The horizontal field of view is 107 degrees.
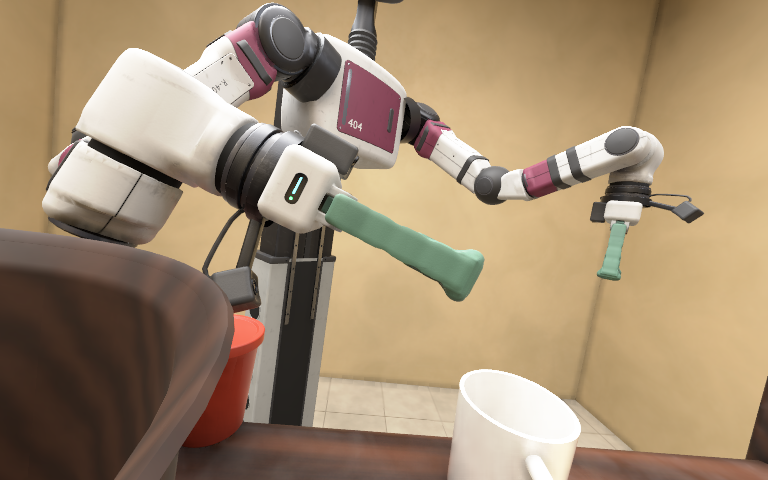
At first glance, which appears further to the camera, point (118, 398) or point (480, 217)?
point (480, 217)

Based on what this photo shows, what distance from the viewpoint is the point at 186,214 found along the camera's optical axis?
5.211ft

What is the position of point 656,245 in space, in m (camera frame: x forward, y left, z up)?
(1.520, -1.440, -0.029)

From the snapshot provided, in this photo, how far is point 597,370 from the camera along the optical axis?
1.764 m

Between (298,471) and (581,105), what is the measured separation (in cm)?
217.3

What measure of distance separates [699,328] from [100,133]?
1.984m

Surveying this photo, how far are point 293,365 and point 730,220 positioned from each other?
1837mm

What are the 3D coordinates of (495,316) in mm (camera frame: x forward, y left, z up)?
(1796, -696, -477)

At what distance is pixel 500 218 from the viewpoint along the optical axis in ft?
5.705

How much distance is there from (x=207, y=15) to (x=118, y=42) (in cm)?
47.2

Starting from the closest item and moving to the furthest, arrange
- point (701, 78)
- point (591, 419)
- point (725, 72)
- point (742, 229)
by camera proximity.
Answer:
point (742, 229), point (725, 72), point (701, 78), point (591, 419)

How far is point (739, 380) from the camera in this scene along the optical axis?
1.136m

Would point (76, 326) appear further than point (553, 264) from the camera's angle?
No

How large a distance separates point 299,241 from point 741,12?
216.7 cm

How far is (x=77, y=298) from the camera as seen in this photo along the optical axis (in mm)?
142

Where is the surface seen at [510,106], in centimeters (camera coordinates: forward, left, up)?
(168.0, -73.8, 77.9)

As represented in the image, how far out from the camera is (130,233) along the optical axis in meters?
0.184

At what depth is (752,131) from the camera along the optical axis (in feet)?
3.940

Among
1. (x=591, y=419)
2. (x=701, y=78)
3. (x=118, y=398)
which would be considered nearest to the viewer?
(x=118, y=398)

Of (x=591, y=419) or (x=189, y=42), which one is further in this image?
(x=591, y=419)

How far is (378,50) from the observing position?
1590 millimetres

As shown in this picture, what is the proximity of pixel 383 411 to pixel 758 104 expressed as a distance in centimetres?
215.9

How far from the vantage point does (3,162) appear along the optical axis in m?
1.311
